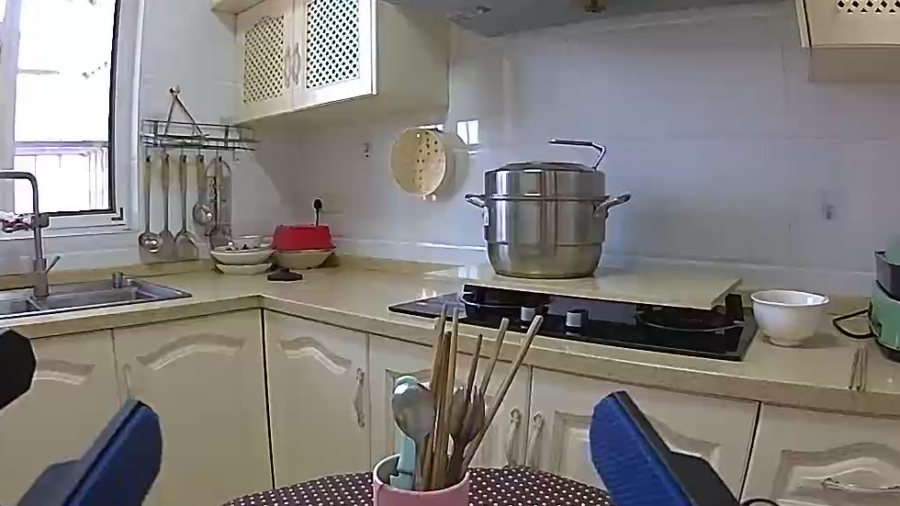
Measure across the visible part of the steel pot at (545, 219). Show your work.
Physical size ≈ 27.8 cm
Edge pixels: (486, 247), (606, 193)
Size in the image = √((606 - 486)² + (247 - 193)²) = 132 px
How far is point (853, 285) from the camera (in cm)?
87.8
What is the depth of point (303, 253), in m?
1.904
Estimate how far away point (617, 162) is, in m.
1.277
